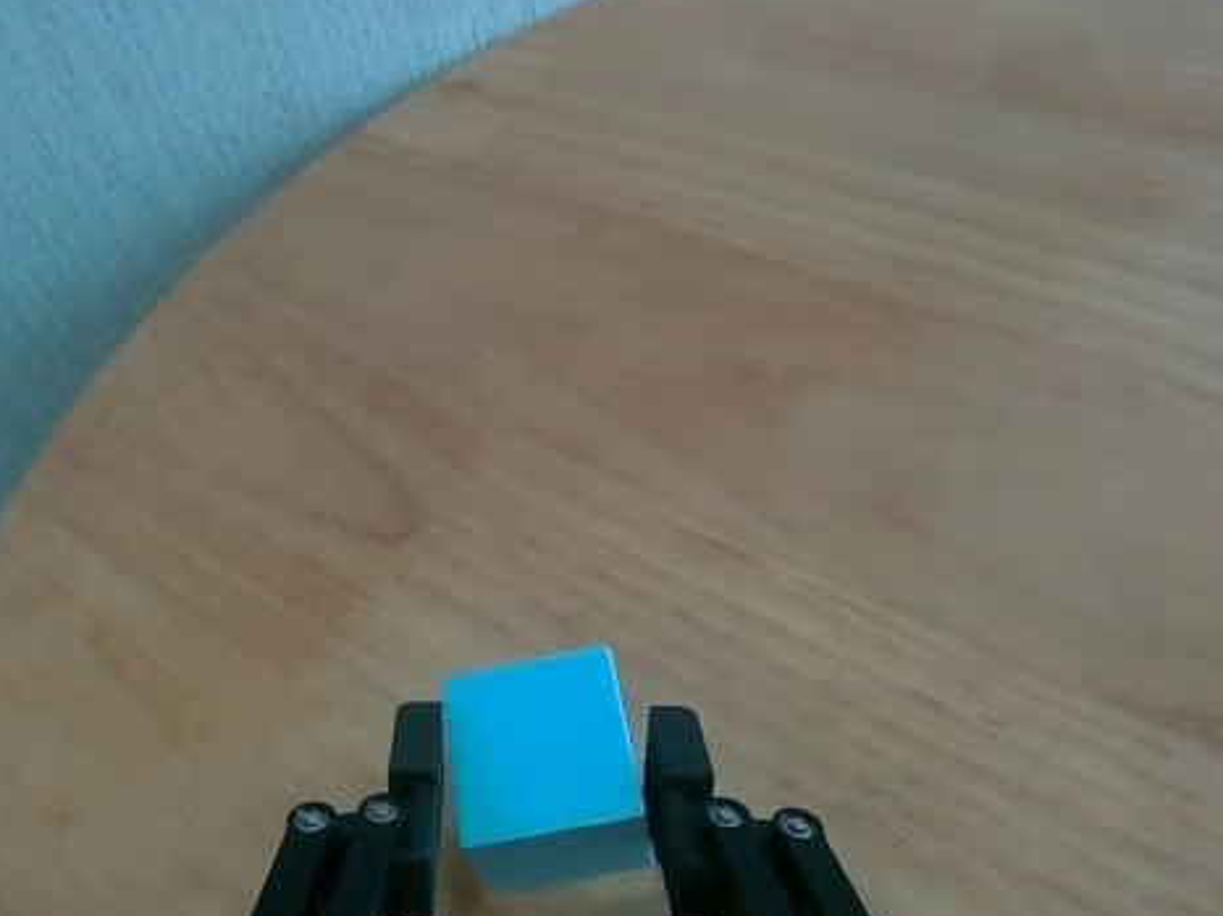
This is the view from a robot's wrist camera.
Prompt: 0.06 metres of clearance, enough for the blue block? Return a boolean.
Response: true

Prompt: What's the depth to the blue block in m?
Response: 0.156

